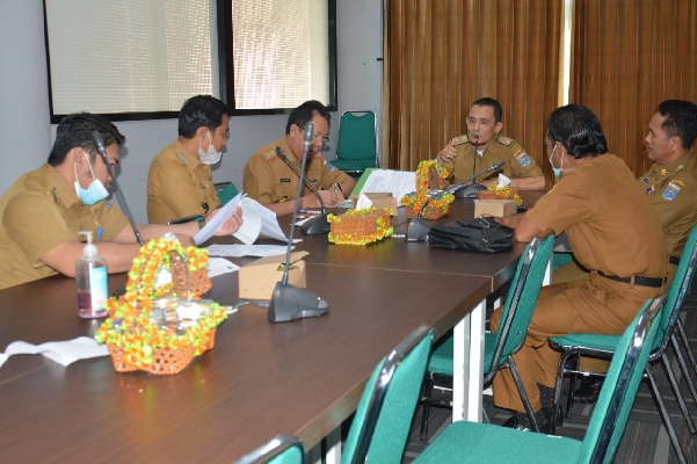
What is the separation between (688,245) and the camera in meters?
2.64

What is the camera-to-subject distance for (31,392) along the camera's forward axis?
4.47 feet

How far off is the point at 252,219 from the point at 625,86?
15.0 ft

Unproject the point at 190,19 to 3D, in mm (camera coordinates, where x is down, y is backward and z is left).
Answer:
(-1484, -5320, 1100)

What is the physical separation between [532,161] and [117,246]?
3052mm

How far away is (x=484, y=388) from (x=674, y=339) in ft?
3.91

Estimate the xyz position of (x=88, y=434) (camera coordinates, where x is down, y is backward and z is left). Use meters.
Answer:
(0.31, -1.18, 0.40)

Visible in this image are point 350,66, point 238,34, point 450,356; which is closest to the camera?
point 450,356

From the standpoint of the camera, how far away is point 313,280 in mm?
2271

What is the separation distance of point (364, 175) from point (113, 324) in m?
2.77

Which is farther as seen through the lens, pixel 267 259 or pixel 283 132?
pixel 283 132

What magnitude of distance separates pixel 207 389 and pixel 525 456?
0.80 meters

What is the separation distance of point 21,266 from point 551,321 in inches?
71.8

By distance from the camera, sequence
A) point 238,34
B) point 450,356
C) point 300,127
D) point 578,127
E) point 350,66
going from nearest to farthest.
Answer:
point 450,356, point 578,127, point 300,127, point 238,34, point 350,66

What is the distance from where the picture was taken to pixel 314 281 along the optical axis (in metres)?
2.26

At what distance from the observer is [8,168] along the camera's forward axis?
11.9 ft

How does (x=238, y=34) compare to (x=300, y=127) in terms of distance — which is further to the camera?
(x=238, y=34)

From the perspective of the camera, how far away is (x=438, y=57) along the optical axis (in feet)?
22.7

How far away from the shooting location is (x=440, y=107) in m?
6.98

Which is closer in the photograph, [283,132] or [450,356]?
[450,356]

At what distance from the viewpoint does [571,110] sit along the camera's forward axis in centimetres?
306

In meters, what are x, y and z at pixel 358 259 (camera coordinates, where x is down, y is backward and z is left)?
(0.09, -2.61, -0.04)

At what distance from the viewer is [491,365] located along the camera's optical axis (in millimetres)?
2398
